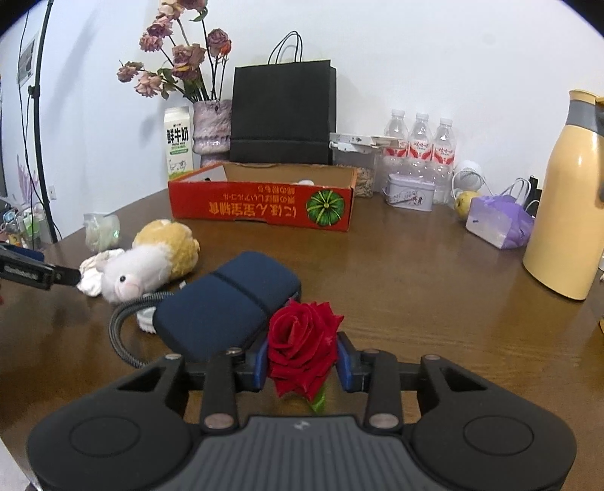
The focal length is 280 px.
### I'd like to know which is nearer the camera: the tin at x=410, y=193 or the purple tissue pack at x=498, y=223.
The purple tissue pack.

### Camera distance of the point at x=279, y=295? [meters]
About 0.237 m.

### Checking: how far is the navy pouch at x=227, y=302 from my camera right now? [meters]
About 0.206 m.

### how far away is the open red cardboard box at x=261, y=208 from the camera in this shot
[meters]
About 0.442 m.

### Distance from camera: which is greater, the point at x=478, y=254 or the point at x=414, y=134?
The point at x=414, y=134.

### Is the point at x=275, y=261 less than 0.1 m from the camera?
No.

